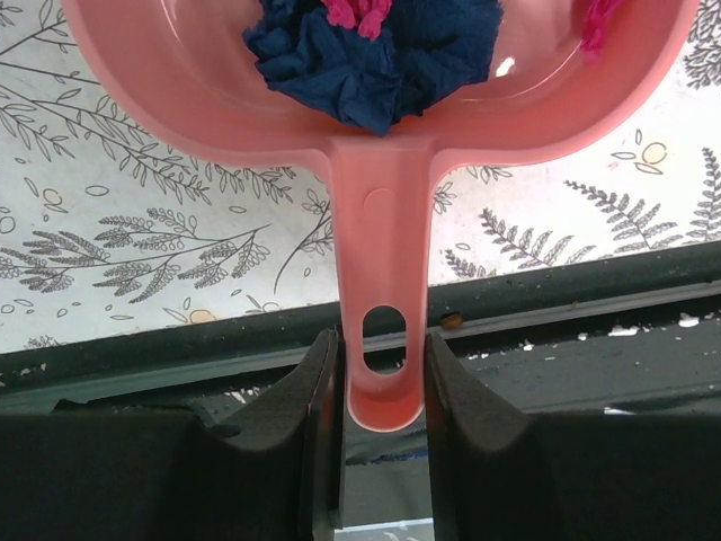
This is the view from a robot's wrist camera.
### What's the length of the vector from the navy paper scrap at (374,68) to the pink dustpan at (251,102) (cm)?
3.7cm.

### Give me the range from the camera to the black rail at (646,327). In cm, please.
18.7cm.

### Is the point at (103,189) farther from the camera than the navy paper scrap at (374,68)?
Yes.

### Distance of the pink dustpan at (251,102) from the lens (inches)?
5.2in.

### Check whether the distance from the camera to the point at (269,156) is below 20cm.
Yes.

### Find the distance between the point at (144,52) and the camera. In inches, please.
4.7in.

